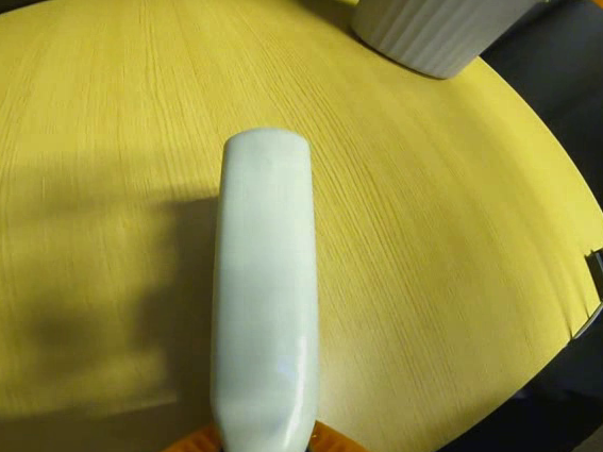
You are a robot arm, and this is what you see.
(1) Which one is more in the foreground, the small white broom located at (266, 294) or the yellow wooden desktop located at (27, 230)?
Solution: The small white broom.
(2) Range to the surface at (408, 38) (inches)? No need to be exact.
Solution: 13 inches.
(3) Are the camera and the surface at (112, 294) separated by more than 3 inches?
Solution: Yes.
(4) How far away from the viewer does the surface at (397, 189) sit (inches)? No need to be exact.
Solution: 10 inches.
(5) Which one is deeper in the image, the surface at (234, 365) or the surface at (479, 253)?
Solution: The surface at (479, 253).
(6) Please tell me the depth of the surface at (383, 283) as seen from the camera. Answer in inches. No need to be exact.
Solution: 9 inches.
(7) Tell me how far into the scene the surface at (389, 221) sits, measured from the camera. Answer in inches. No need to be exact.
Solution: 9 inches.
